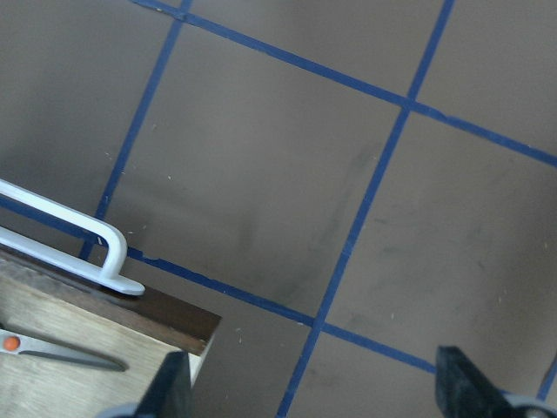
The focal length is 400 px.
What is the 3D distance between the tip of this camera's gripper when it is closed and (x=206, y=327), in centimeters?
11.3

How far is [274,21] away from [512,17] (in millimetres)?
234

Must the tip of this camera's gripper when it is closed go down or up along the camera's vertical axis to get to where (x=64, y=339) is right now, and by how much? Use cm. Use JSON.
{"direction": "down", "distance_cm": 3.5}

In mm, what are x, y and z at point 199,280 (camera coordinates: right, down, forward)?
(-80, 71, 406)

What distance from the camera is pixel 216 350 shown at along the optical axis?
40.8cm

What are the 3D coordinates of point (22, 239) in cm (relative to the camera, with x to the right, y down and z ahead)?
(-17.0, 1.9, 26.6)

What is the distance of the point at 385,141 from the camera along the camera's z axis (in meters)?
0.400

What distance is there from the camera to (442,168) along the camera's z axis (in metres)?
0.400

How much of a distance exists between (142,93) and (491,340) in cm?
42.8

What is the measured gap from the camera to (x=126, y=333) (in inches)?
11.47

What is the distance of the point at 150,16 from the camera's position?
39.9 centimetres

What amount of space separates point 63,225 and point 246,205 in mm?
187

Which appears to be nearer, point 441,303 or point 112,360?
point 112,360

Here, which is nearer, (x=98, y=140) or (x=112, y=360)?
(x=112, y=360)

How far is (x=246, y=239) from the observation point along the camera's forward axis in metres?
0.404

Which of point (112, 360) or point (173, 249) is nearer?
point (112, 360)

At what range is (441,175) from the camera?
0.400 m

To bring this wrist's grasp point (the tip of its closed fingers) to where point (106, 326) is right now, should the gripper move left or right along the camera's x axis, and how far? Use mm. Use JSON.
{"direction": "left", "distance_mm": 137}

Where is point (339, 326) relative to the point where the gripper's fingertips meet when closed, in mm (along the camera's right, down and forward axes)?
(48, 58, 246)

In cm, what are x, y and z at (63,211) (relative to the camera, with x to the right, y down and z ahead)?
(-13.8, 0.0, 25.8)

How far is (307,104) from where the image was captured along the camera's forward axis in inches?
15.73

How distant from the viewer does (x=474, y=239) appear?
40.2 cm

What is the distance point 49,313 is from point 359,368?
286mm

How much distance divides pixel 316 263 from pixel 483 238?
0.552 ft

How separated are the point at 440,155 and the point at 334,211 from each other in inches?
4.66
